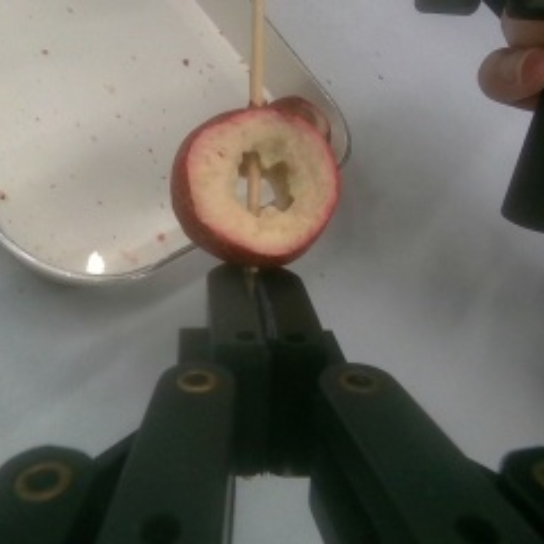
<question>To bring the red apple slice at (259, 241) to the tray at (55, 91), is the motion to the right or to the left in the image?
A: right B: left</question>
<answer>B</answer>
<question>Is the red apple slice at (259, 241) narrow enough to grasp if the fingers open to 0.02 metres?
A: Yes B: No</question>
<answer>B</answer>
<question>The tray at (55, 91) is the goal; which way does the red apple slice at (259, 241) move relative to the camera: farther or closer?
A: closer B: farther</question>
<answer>B</answer>
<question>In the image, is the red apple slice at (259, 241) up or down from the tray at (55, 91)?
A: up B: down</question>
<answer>B</answer>
